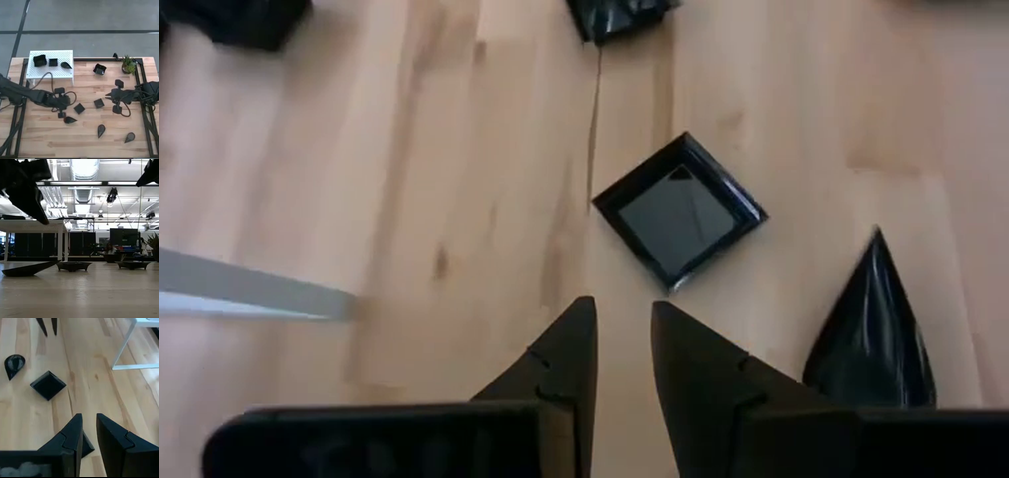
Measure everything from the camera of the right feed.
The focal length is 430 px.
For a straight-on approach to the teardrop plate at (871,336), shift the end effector 10.9 cm to the right and 4.3 cm down.
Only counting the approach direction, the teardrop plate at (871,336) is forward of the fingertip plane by 5.9 cm.
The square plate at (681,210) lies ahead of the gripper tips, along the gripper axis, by 11.5 cm.
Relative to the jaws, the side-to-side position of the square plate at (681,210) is 3.7 cm to the right.
